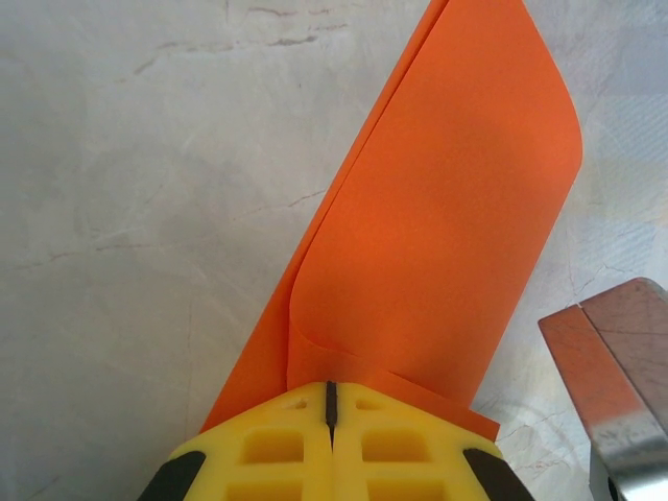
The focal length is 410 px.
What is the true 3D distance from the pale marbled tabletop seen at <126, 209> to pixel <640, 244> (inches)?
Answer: 11.6 inches
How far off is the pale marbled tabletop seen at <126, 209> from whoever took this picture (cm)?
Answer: 5.8 centimetres
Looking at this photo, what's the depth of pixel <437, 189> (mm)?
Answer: 105 millimetres
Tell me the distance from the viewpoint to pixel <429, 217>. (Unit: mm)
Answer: 105 millimetres
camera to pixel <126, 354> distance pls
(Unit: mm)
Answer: 63 millimetres
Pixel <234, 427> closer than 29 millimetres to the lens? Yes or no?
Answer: no
